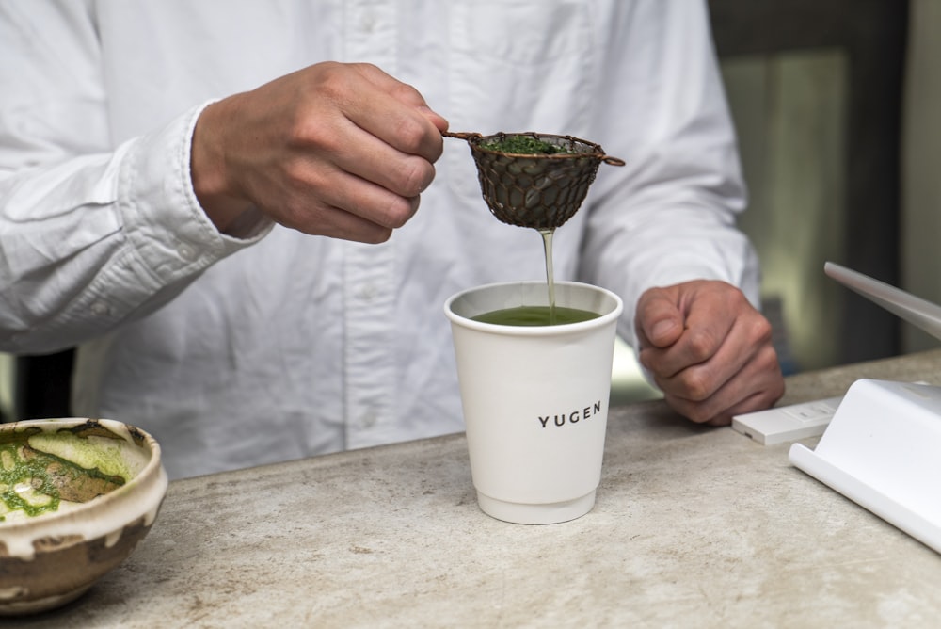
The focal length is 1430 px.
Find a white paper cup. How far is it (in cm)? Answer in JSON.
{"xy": [534, 400], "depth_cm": 71.8}
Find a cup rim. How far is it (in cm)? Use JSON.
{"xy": [534, 329], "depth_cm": 70.1}
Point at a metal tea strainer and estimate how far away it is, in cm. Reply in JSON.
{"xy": [534, 176], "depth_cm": 72.7}
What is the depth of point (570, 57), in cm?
106.3
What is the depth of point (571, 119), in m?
1.075
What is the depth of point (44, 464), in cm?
70.5
